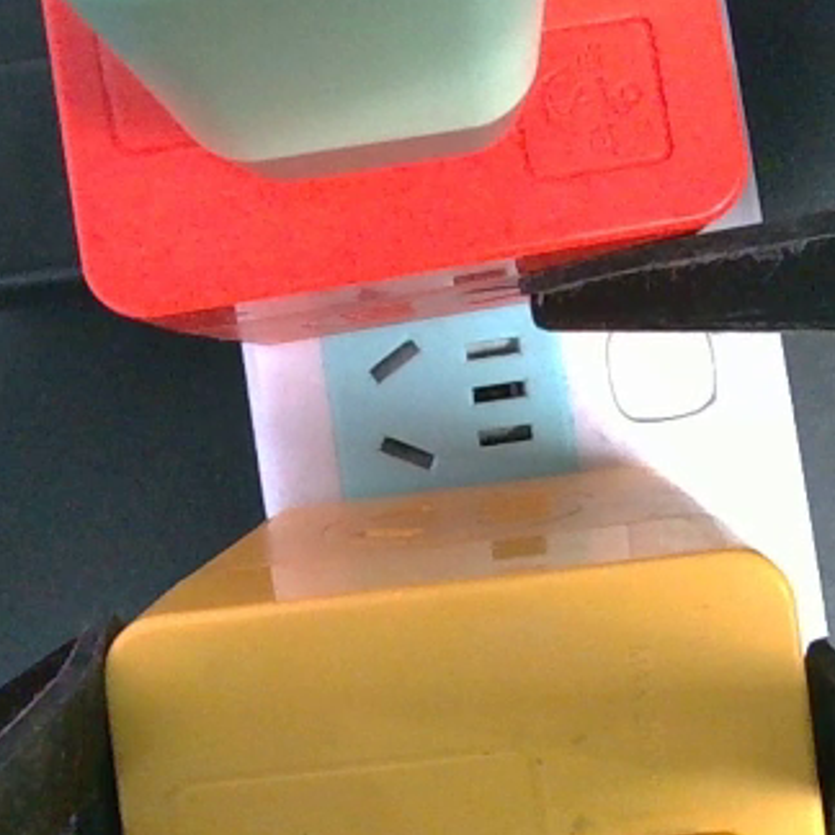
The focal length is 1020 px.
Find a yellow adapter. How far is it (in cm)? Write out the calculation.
Pixel: (467, 722)
Edge pixels: (112, 715), (807, 715)
Size in the image = 807 - 112 = 695 px
Actual size ≈ 5.7 cm
Distance = focal length × actual size / size in the image = 1020 × 5.7 / 695 = 8.4 cm
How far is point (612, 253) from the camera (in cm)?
9.7
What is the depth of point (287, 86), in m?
0.07
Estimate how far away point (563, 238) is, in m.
0.09
